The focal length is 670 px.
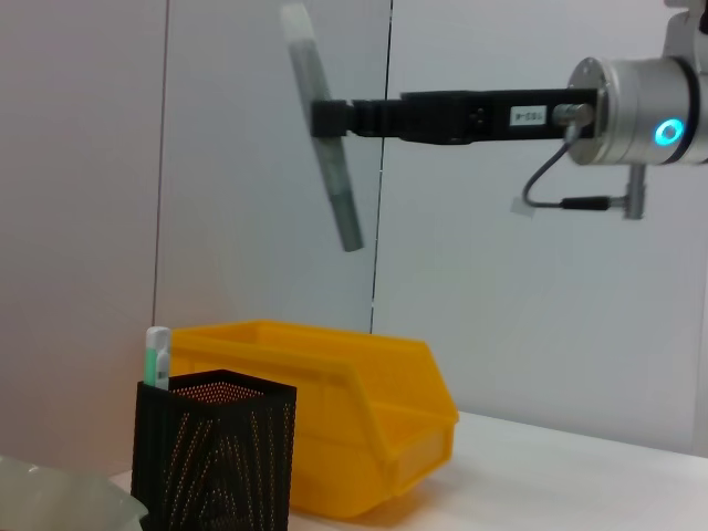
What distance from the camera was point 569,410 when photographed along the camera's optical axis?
80.9 cm

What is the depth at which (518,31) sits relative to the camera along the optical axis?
0.833 metres

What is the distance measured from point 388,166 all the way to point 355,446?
513 mm

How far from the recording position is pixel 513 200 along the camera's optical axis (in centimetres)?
83.9

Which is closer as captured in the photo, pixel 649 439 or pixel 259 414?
pixel 259 414

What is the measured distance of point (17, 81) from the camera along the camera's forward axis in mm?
461

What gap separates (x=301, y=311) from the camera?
2.541 ft

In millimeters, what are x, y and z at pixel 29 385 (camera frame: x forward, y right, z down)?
(484, -225, 83)

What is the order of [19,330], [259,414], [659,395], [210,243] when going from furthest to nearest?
[659,395] > [210,243] > [19,330] > [259,414]

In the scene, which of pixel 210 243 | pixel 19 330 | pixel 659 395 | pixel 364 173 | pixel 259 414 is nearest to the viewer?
pixel 259 414

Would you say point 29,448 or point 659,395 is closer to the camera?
point 29,448

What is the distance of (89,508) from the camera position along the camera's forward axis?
1.261 feet

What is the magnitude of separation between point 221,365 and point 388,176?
45.9cm

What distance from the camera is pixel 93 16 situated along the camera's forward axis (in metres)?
0.510

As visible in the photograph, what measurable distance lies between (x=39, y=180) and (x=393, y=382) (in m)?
0.326

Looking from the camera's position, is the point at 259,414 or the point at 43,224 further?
the point at 43,224

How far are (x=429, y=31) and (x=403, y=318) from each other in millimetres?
378

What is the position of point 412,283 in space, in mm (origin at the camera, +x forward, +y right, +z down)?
(899, 88, 20)

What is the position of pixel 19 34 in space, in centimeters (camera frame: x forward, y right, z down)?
(46.0, -22.1, -15.8)

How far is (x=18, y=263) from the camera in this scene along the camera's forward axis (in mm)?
471

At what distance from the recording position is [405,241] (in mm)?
901

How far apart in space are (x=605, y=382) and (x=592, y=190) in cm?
22.4

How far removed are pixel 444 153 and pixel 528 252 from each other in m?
0.169
